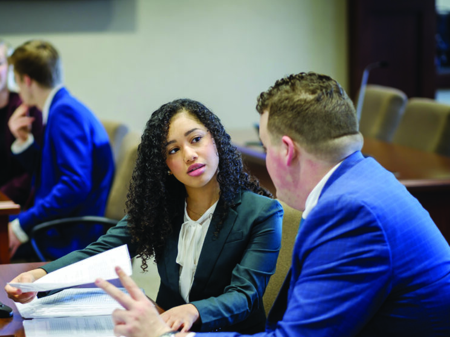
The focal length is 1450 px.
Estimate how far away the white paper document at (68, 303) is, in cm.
365.2
